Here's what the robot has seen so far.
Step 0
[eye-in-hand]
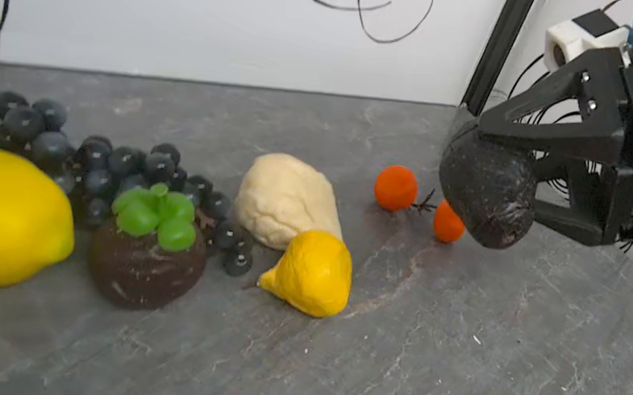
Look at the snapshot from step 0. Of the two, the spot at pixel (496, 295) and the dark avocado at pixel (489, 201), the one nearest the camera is the dark avocado at pixel (489, 201).
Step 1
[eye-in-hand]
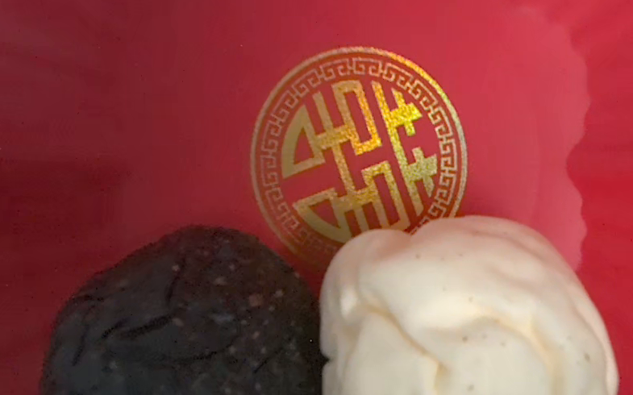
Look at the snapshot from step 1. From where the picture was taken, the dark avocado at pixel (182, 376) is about 0.114 metres away.
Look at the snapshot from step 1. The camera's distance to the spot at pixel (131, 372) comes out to 0.115 metres.
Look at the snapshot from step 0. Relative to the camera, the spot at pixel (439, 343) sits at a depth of 0.418 metres.
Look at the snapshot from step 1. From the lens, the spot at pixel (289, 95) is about 0.160 metres away.
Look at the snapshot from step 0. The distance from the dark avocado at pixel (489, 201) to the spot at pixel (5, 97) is 0.302 metres.
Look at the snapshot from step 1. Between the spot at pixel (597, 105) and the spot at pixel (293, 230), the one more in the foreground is the spot at pixel (597, 105).
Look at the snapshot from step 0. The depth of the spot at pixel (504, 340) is 0.439 metres.
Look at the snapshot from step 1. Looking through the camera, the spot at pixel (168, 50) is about 0.167 metres away.
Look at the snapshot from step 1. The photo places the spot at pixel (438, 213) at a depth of 0.150 metres.
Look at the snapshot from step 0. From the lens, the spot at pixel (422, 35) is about 0.789 metres away.
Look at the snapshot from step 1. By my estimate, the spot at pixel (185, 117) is 0.167 metres from the camera.
